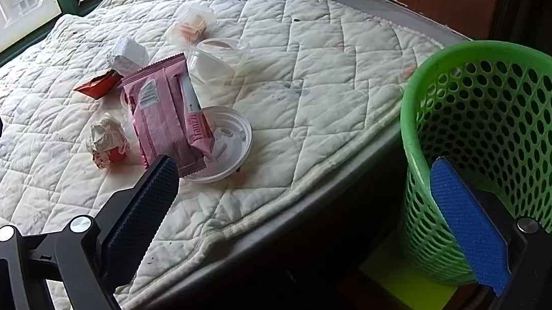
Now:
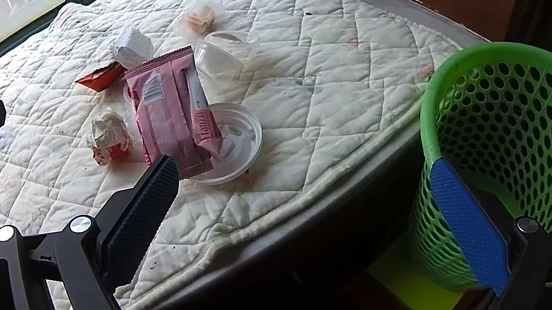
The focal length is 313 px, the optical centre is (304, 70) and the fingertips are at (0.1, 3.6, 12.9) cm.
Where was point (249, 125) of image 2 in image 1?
[240, 127]
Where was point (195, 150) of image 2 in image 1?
[189, 151]
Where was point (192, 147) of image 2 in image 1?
[186, 148]
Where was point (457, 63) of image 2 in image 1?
[437, 62]
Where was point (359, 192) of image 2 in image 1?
[346, 188]
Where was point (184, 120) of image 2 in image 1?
[178, 123]
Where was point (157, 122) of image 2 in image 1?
[152, 125]
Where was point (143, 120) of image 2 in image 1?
[139, 124]
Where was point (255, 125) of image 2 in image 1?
[245, 127]
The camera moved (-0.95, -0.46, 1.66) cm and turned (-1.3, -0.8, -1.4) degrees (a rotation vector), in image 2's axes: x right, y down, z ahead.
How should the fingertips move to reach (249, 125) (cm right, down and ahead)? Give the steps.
Same point in image 1: (240, 127)
Lens distortion: small
Corrected for the turn = (240, 127) rotated by (1.3, 0.8, 1.4) degrees = (243, 118)
Parallax in y = 118 - 125 = -7 px, too small to triangulate
Depth ~ 31.3 cm
Right of the camera ~ -5.6 cm
Down from the camera ~ 5.7 cm
From the fingertips = (right, down, depth) - fingertips = (-5.6, 5.7, 31.3) - (0.1, 3.6, 12.9) = (-5.7, 2.1, 18.4) cm
If I closed now, would that point be between the fingertips? no
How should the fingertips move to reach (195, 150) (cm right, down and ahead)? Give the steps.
Same point in image 1: (189, 151)
Lens distortion: small
Corrected for the turn = (189, 151) rotated by (1.3, 0.8, 1.4) degrees = (193, 140)
Parallax in y = 140 - 150 = -10 px
Pixels from centre = 140 - 70 = 70 px
Depth = (focal length * move down - pixels from centre * move ahead) / parallax = (313 * (-0.46) - 70 * 1.66) / (-10) = (-143.98 - 116.2) / (-10) = -260.18 / (-10) = 26.0 cm
Right of the camera ~ -9.7 cm
Down from the camera ~ 7.1 cm
From the fingertips = (right, down, depth) - fingertips = (-9.7, 7.1, 26.0) - (0.1, 3.6, 12.9) = (-9.8, 3.5, 13.1) cm
If I closed now, would that point be between the fingertips? no
